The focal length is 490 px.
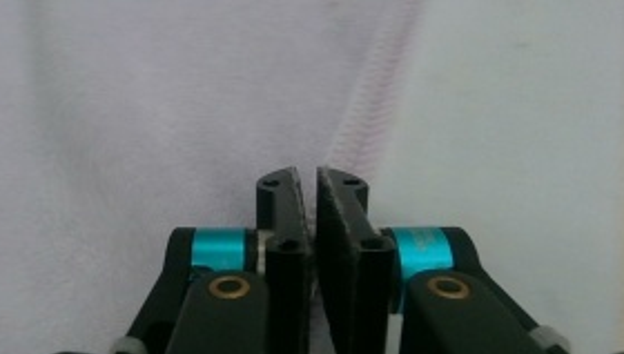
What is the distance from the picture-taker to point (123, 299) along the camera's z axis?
9.4cm

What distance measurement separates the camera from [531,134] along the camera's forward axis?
0.432ft

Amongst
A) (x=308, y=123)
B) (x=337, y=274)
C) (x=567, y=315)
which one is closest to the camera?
(x=337, y=274)

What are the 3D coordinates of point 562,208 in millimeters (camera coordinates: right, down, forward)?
(59, 8, 121)

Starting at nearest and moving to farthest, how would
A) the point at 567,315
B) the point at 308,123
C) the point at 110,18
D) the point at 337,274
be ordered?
the point at 337,274, the point at 567,315, the point at 308,123, the point at 110,18

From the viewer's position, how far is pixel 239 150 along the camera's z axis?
12.8 cm

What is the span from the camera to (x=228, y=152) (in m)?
0.12

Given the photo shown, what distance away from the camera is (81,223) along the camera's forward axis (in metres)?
0.10

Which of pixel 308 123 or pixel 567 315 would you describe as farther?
pixel 308 123

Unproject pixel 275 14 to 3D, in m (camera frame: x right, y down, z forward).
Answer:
(-0.012, -0.052, 0.155)

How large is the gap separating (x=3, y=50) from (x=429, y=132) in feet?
0.44

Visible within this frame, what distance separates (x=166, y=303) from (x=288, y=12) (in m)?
0.11

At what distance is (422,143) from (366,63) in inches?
1.22

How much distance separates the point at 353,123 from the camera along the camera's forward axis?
5.23 inches

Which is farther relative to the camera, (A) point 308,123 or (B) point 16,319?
(A) point 308,123

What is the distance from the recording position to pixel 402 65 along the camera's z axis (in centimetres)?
14.4

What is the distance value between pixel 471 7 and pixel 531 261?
8.3 centimetres

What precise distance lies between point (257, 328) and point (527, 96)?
0.11 meters

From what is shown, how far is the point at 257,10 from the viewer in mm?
156

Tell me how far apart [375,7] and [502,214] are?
0.08 meters

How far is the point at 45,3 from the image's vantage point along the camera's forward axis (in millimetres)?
159

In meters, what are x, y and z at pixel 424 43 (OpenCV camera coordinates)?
(0.033, -0.039, 0.148)

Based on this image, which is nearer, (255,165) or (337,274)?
(337,274)
